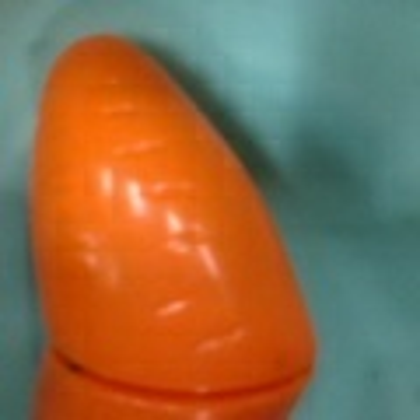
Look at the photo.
| camera-to-carrot distance | 6.1 centimetres. |
| the carrot width across | 3.0 centimetres. |
